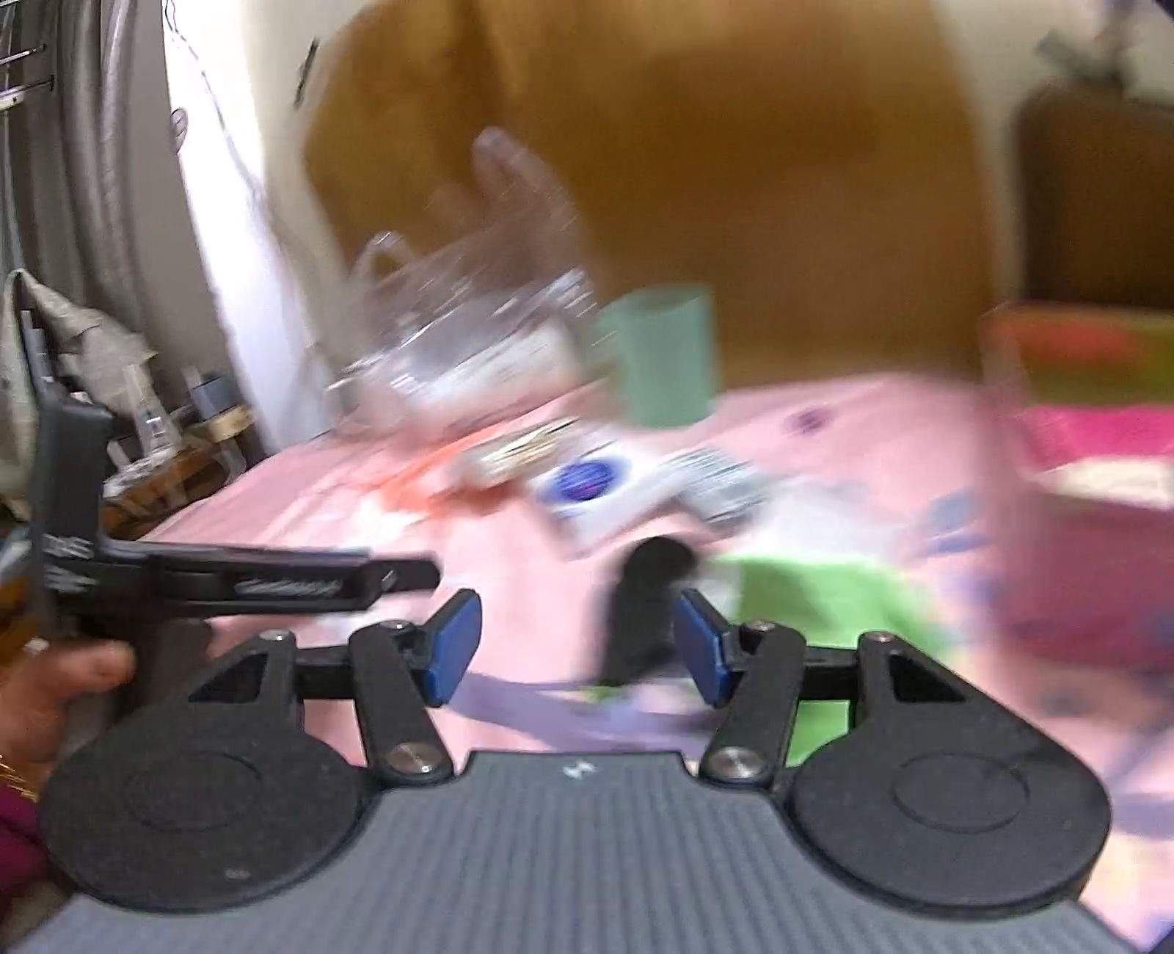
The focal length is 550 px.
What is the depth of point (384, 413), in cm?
51.3
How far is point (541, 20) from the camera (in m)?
0.39
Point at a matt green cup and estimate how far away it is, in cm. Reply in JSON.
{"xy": [661, 359], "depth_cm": 41.0}
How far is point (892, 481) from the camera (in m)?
0.26
